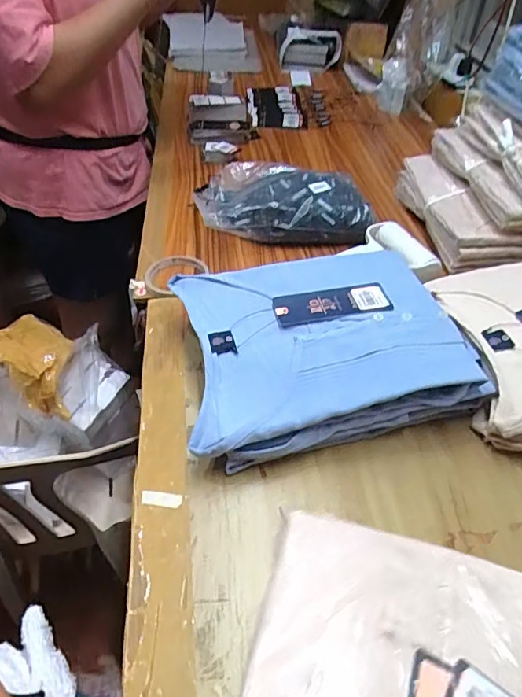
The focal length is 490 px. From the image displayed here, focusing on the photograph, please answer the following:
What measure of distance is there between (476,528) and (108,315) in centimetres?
90.3

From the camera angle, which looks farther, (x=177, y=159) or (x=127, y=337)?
(x=127, y=337)

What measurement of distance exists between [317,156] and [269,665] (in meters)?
0.881

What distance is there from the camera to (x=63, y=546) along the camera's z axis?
33.86 inches

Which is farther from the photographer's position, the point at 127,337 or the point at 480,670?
the point at 127,337

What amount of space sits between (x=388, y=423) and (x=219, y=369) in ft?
0.558

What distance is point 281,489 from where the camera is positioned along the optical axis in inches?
17.33

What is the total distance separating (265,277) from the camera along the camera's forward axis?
543mm

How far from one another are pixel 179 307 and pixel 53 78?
1.384ft

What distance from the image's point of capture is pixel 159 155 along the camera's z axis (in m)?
0.939

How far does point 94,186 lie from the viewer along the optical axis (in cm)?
89.0

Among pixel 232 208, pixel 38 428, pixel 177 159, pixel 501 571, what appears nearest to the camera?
pixel 501 571

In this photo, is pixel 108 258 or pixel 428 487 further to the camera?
pixel 108 258

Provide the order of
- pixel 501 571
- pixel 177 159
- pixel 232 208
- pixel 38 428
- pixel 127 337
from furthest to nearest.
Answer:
pixel 127 337
pixel 177 159
pixel 38 428
pixel 232 208
pixel 501 571

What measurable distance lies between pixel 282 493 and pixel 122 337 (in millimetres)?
847

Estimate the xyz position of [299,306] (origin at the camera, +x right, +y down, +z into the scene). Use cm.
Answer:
(4.0, -4.4, 51.2)

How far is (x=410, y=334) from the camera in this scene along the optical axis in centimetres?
48.1

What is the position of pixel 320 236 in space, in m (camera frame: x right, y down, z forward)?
(0.087, -0.164, 0.722)

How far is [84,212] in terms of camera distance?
893 mm

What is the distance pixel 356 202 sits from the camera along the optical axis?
721 mm

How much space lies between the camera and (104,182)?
2.978 feet

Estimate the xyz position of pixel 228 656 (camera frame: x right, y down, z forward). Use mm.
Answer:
(-23, 217, 347)

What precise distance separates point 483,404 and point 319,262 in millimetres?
231
